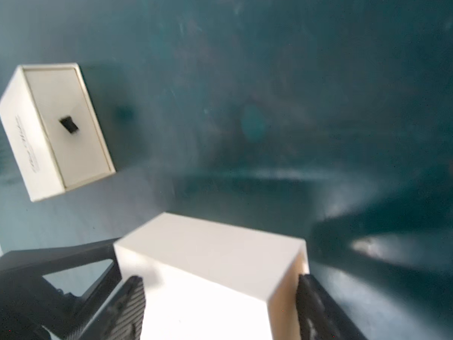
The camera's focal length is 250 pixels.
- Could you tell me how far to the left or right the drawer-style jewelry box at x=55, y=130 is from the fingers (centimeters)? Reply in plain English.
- The left/right gap between the gripper fingers and the drawer-style jewelry box at x=55, y=130 measures 10.7 centimeters to the left.
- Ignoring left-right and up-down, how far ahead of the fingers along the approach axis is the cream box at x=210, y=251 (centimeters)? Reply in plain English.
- Counting only the direction the gripper points, the cream box at x=210, y=251 is ahead of the jaw tips by 1.6 centimeters.
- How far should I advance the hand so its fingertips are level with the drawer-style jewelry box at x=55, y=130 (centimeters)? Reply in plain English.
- The axial distance from the jaws to the drawer-style jewelry box at x=55, y=130 is 9.5 centimeters.
